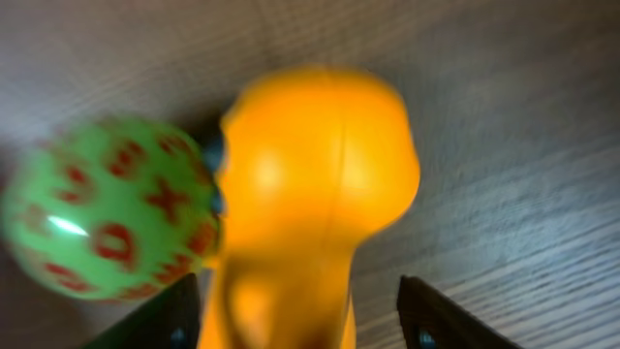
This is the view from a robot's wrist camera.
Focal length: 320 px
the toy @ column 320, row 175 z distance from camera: 84 mm
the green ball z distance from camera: 83 mm
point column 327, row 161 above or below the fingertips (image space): above
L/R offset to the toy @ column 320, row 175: right 4 mm
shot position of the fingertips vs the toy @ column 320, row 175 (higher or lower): lower
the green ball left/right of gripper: left
